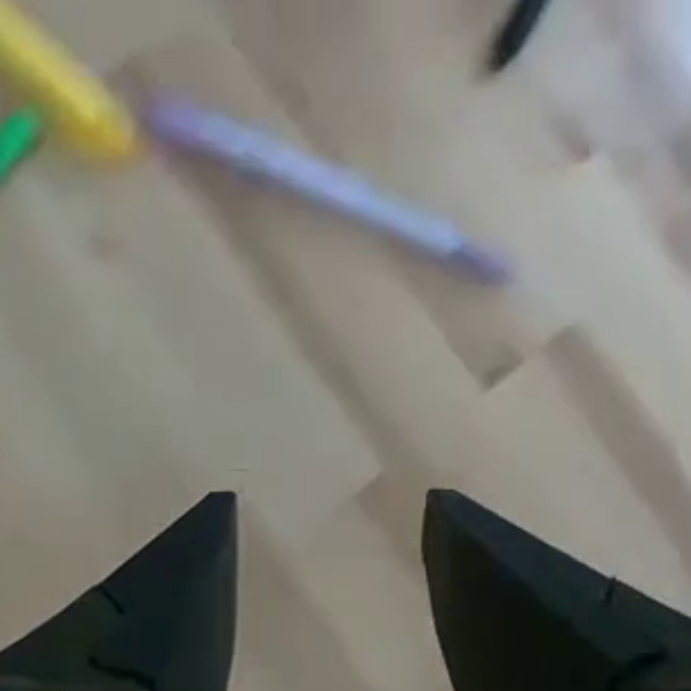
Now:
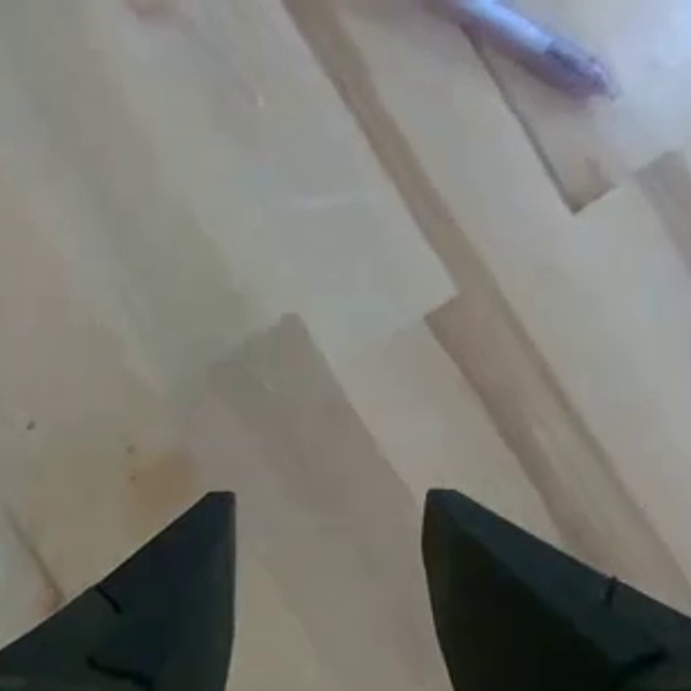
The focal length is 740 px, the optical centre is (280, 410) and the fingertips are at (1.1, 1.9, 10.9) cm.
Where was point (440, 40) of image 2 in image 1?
[358, 250]
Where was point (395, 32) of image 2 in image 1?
[317, 248]
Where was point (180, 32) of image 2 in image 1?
[130, 263]
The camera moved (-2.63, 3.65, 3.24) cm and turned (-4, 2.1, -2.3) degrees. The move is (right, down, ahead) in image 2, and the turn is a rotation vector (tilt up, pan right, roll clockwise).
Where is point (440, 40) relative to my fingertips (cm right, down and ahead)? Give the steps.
Same point in image 1: (358, 250)
Lens distortion: small
Without the rotation = (358, 250) rotated by (4, -2.1, 2.3) degrees = (339, 198)
Disparity in y = 198 - 40 = 158 px
Pixels from centre = 198 - 410 = -212 px
Depth = (focal length × move down - pixels from centre × move ahead) / disparity = (740 × 3.65 - (-212) × 3.24) / 158 = (2701 - (-686.88)) / 158 = 3387.88 / 158 = 21.4 cm
Right of the camera = (x - centre x) × depth / focal length = (440 - 280) × 21.4 / 740 = 4.6 cm
Down from the camera = (y - centre y) × depth / focal length = (40 - 410) × 21.4 / 740 = -10.7 cm
From the fingertips = (right, down, depth) - fingertips = (4.6, -10.7, 21.4) - (1.1, 1.9, 10.9) = (3.5, -12.6, 10.5) cm
Is that point where the fingertips would close? no
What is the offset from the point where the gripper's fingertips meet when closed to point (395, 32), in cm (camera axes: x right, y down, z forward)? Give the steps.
Same point in image 1: (317, 248)
Lens distortion: small
Without the rotation = (317, 248) rotated by (4, -2.1, 2.3) degrees = (298, 194)
Disparity in y = 194 - 32 = 162 px
Pixels from centre = 194 - 410 = -216 px
Depth = (focal length × move down - pixels from centre × move ahead) / disparity = (740 × 3.65 - (-216) × 3.24) / 162 = (2701 - (-699.84)) / 162 = 3400.84 / 162 = 21.0 cm
Right of the camera = (x - centre x) × depth / focal length = (395 - 280) × 21.0 / 740 = 3.3 cm
Down from the camera = (y - centre y) × depth / focal length = (32 - 410) × 21.0 / 740 = -10.7 cm
From the fingertips = (right, down, depth) - fingertips = (3.3, -10.7, 21.0) - (1.1, 1.9, 10.9) = (2.2, -12.6, 10.1) cm
Is that point where the fingertips would close? no
